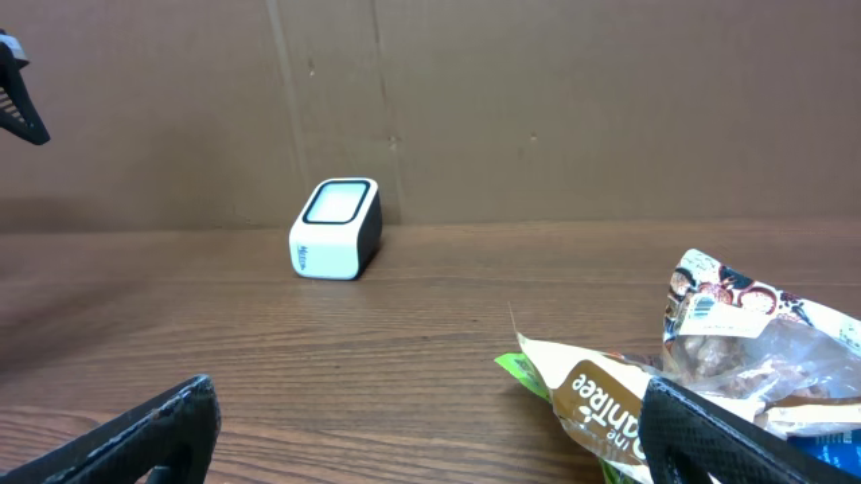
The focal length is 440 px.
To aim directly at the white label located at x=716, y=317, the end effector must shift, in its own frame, down.
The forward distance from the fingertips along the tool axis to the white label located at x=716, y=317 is 14.9 cm.
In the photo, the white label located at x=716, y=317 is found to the right of the gripper.
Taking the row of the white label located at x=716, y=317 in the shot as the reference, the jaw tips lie below it.
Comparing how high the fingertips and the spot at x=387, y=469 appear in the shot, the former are higher.
